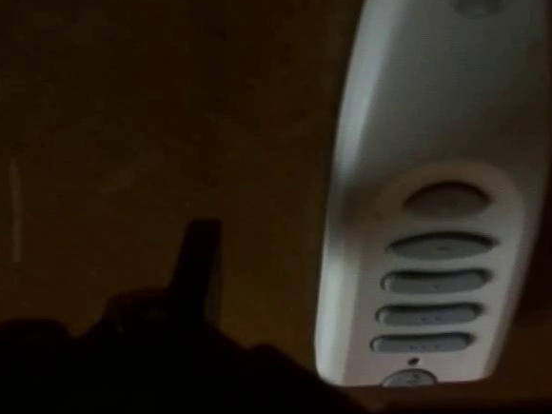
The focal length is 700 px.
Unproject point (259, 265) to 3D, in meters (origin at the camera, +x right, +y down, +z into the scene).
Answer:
(-0.005, 0.017, 0.201)

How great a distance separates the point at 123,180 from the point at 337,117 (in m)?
0.058

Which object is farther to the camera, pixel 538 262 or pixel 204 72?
pixel 538 262

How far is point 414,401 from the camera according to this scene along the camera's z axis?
0.778 feet

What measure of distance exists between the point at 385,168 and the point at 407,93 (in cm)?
1.9

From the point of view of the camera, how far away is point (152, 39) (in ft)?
0.536

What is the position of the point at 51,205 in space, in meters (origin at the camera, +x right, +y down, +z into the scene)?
(-0.059, -0.001, 0.184)

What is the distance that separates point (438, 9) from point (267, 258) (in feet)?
0.290

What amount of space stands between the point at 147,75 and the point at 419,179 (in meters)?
0.069

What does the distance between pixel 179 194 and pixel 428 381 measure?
9.0 cm

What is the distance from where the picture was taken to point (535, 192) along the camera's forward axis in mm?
167

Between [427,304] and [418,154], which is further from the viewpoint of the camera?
[427,304]

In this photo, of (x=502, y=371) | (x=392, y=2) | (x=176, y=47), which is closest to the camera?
(x=392, y=2)

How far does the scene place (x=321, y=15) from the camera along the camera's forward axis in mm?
164

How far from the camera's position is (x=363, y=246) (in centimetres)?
17.3

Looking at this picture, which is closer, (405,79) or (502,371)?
(405,79)

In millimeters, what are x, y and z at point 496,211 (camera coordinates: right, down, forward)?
(53, 1, 168)

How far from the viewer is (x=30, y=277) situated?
19.6 cm

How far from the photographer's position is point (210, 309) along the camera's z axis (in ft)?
0.445

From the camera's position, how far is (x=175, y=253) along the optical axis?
0.196 m

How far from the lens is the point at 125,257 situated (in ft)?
0.641

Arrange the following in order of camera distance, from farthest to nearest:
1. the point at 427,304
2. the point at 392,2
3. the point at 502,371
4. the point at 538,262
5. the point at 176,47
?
the point at 502,371 → the point at 538,262 → the point at 427,304 → the point at 176,47 → the point at 392,2

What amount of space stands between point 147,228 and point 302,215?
1.68 inches
